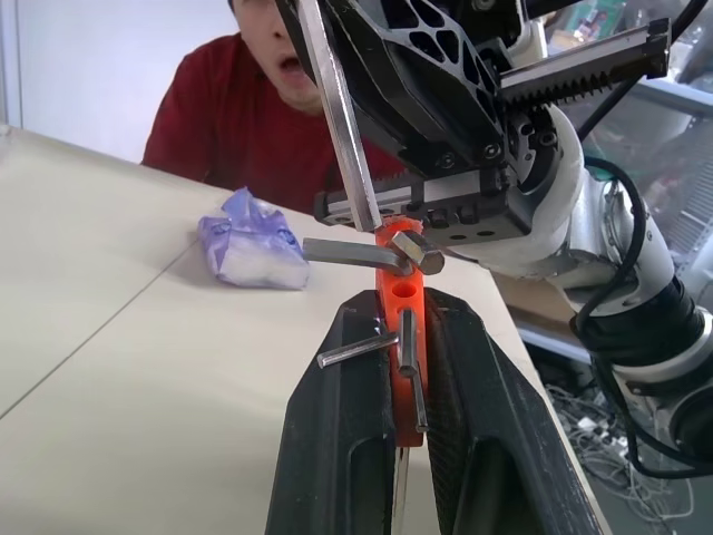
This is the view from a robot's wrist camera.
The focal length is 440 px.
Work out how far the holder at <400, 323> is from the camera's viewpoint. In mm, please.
About 74 millimetres.
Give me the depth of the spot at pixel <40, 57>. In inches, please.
About 31.0 inches.
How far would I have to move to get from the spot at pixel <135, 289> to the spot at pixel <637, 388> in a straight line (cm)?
About 38.8 centimetres.
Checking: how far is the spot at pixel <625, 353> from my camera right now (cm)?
About 25.9 centimetres.
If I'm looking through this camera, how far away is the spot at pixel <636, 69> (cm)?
About 11.5 centimetres.
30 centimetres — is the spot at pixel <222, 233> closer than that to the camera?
No.
